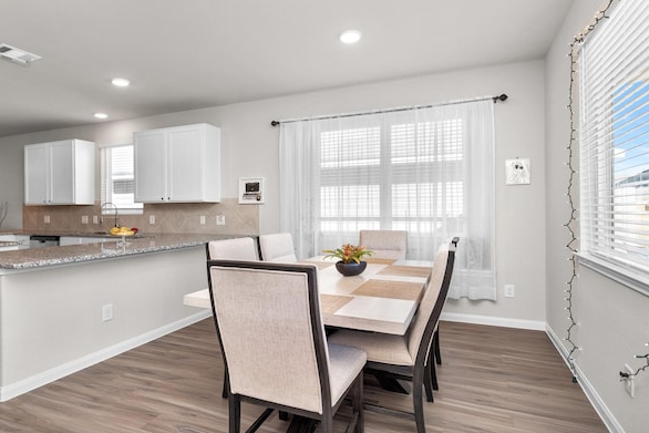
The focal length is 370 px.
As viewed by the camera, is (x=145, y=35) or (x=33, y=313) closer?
(x=33, y=313)

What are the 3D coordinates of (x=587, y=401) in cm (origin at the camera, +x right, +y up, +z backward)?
(146, -103, -208)

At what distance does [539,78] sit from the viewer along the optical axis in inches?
128

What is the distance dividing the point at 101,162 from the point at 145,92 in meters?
1.87

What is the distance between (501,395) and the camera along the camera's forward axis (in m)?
2.15

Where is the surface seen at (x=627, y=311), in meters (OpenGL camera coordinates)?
(1.32, -0.42, -1.64)

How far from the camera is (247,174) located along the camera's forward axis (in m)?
4.34

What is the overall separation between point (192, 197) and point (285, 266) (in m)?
3.41

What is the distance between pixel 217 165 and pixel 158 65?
138 centimetres

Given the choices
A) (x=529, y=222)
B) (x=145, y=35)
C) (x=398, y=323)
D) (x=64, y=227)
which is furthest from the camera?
(x=64, y=227)

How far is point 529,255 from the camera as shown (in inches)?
130

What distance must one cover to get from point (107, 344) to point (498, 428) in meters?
2.67

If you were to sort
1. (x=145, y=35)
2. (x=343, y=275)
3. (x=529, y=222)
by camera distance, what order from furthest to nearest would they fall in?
(x=529, y=222)
(x=145, y=35)
(x=343, y=275)

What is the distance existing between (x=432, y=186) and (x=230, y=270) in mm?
2639

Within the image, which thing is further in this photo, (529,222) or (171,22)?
(529,222)

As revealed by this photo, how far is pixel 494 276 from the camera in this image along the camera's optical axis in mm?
3370

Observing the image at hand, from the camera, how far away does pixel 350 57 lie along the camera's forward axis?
10.2ft

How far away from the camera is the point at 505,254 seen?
11.1ft

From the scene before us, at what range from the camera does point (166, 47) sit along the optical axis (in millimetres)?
2855

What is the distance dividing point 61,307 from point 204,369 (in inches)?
41.2

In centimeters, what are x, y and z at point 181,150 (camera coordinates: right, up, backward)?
(-169, 78, -425)

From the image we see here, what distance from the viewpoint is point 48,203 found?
506 cm
